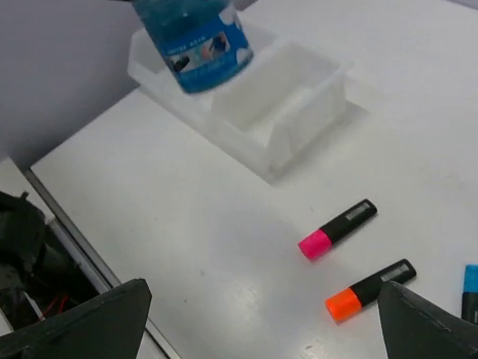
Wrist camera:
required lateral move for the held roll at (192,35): left
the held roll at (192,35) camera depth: 10in
